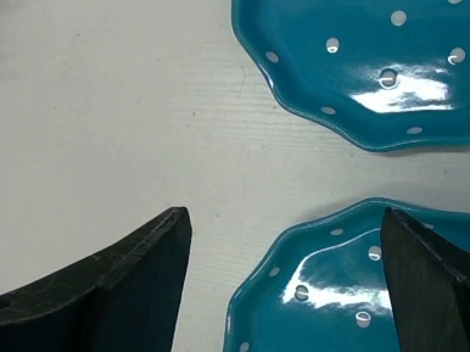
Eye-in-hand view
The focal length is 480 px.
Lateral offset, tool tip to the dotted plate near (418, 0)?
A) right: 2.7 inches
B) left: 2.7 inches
A
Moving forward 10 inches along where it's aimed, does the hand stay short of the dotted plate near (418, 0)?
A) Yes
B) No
B
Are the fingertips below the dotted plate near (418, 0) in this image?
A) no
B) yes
B
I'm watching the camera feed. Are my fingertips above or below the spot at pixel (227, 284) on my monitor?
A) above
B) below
A
